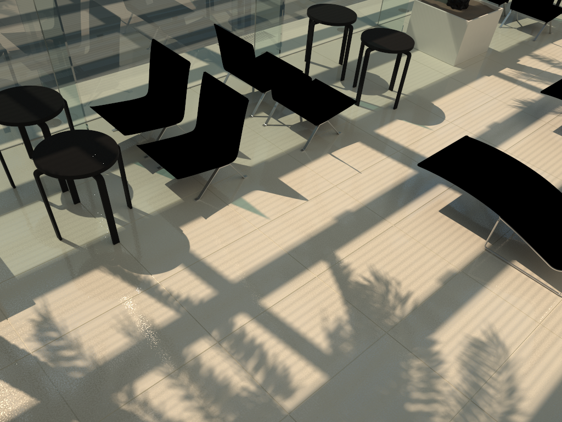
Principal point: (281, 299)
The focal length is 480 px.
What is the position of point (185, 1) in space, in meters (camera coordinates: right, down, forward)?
(-1.12, -3.51, 5.63)

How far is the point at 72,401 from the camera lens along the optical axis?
339 centimetres

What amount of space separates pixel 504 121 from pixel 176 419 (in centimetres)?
587

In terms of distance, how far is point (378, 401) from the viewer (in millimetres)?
3573

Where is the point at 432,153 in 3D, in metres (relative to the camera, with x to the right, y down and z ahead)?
(1.84, -1.79, 5.83)

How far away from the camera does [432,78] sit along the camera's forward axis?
715cm

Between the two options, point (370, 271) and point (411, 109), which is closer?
point (370, 271)

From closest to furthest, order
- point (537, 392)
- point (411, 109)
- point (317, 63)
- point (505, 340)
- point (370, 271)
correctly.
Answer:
1. point (537, 392)
2. point (505, 340)
3. point (370, 271)
4. point (411, 109)
5. point (317, 63)

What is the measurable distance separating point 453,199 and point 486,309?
156 centimetres

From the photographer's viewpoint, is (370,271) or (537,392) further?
(370,271)

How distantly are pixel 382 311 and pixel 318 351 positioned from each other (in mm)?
737

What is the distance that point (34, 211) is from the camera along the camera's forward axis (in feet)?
15.2

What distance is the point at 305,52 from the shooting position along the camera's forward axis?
24.3 ft

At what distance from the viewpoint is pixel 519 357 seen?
393 centimetres

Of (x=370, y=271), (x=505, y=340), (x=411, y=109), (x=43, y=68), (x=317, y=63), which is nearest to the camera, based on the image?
(x=505, y=340)

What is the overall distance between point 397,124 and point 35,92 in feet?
13.8

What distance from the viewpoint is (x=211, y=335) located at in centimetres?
385

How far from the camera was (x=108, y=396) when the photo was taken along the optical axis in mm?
3436

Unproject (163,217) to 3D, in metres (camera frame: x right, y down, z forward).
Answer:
(-1.16, -0.81, 4.70)

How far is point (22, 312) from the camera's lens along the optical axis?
3.85m

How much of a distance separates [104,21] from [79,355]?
3.74 metres

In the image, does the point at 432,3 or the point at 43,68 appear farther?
the point at 432,3

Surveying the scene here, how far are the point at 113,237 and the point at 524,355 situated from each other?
3.71 metres
